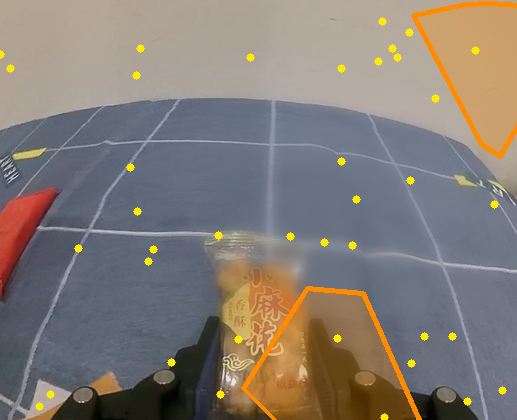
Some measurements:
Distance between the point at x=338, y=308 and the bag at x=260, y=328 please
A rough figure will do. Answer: About 50 mm
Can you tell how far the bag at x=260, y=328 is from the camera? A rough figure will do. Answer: About 104 mm
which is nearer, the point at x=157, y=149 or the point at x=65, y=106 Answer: The point at x=157, y=149
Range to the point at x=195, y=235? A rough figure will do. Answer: About 167 mm
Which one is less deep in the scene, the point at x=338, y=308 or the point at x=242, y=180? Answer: The point at x=338, y=308
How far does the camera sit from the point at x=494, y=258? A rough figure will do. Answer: About 165 mm
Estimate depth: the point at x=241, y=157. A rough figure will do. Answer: About 239 mm
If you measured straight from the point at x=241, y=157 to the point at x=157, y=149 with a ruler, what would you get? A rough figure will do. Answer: About 82 mm
